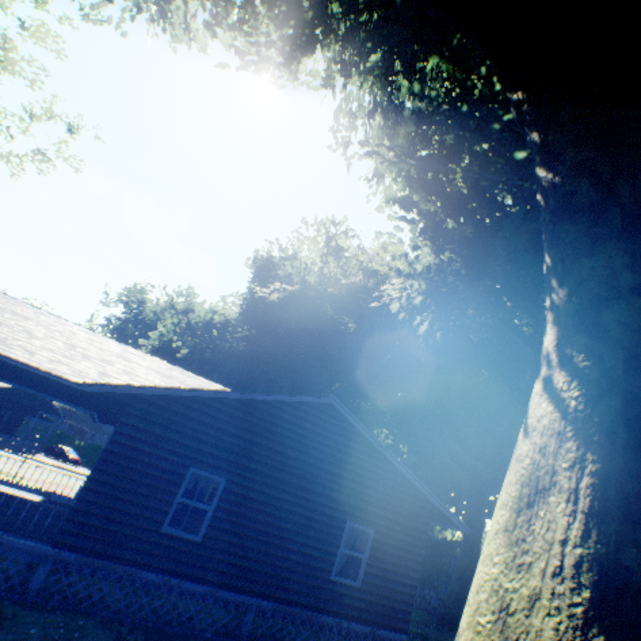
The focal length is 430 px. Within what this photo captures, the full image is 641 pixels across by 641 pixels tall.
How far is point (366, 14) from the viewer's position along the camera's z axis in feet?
46.8

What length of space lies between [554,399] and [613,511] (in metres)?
1.77

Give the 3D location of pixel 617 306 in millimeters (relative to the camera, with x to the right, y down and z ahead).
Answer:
(4601, -210, 6247)

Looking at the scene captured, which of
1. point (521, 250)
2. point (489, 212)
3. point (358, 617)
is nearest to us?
point (358, 617)

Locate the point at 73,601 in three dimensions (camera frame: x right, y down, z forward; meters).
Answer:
(-5.47, 6.30, 10.64)

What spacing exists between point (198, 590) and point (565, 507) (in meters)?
9.86

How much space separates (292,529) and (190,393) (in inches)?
192

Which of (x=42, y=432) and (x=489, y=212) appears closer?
(x=489, y=212)

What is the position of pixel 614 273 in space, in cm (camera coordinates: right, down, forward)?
(477, -77, 652)

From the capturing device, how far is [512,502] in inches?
243

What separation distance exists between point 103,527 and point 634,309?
1218cm

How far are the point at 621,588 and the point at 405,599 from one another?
10917 millimetres

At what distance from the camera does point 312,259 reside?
99.3 feet

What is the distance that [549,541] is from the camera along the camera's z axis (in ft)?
17.3

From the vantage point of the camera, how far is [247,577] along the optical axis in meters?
12.0

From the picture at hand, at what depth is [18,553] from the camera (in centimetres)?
1048

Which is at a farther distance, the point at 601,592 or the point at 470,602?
the point at 470,602

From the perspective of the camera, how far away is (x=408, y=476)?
1411cm

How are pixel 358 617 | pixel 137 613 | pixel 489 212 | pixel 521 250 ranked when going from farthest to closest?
1. pixel 489 212
2. pixel 521 250
3. pixel 358 617
4. pixel 137 613

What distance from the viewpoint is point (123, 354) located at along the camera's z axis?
15.5m

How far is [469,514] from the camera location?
27.7 meters

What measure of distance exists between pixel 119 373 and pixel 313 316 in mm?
16599
